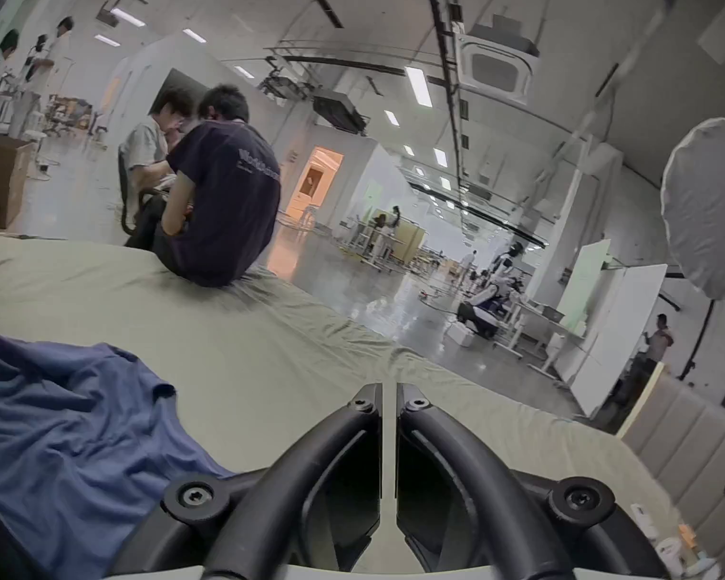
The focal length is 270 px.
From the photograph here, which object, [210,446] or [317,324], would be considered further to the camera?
[317,324]

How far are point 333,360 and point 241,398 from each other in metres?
0.296

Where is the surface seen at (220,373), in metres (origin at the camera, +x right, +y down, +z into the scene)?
(-0.224, 0.132, 0.381)

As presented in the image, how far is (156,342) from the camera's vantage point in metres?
0.329

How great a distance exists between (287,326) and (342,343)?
0.180m

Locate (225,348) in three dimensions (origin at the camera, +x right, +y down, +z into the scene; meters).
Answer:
(-0.238, 0.105, 0.434)

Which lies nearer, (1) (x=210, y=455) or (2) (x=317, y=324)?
(1) (x=210, y=455)

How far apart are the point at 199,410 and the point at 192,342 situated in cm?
12.7

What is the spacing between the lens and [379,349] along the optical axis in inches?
35.05

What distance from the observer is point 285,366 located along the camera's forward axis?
0.510 meters

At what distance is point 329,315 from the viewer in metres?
0.872

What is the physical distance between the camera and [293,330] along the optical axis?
0.639 meters

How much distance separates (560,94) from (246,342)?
3.772 m

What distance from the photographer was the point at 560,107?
7.204 feet

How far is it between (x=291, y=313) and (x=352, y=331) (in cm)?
23.8

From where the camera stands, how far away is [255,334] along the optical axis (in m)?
0.528

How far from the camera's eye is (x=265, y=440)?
33.8 cm

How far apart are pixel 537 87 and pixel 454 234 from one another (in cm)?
412.0

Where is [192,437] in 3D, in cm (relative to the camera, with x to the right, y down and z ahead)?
(-21.1, 18.3, 26.4)

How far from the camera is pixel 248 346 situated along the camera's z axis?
48.3 cm
